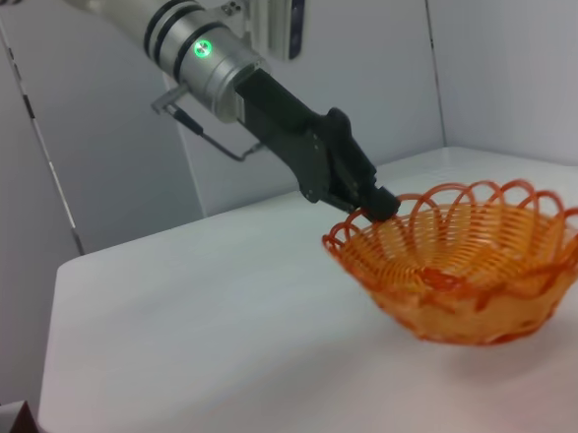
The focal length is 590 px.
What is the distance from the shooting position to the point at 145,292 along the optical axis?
601mm

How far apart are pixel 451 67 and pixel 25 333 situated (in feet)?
2.983

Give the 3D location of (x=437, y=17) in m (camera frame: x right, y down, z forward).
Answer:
(0.215, -0.289, 0.864)

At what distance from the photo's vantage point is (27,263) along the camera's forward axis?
1135 mm

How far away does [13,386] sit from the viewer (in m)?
1.163

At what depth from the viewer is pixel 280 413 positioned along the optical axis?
354mm

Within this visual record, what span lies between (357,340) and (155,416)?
0.143 meters

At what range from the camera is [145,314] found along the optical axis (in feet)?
1.796

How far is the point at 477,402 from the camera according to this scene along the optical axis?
0.321 meters

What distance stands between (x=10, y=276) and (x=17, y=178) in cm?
18.6

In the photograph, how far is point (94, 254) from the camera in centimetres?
78.5

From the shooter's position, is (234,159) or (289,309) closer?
(289,309)

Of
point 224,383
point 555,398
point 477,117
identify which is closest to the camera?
point 555,398

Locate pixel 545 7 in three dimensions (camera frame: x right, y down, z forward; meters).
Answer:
(0.286, -0.234, 0.665)

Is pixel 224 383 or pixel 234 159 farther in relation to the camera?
pixel 234 159

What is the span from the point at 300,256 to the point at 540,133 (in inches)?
13.85

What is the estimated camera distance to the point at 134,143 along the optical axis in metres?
1.102

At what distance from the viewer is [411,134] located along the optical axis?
91.9cm

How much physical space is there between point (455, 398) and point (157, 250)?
1.592ft

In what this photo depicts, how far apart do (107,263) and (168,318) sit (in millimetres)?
235

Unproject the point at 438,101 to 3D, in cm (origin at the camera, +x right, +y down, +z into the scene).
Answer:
(23.1, -17.7, 91.9)

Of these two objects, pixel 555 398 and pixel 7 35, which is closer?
pixel 555 398

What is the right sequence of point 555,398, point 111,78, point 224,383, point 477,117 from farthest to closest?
1. point 111,78
2. point 477,117
3. point 224,383
4. point 555,398
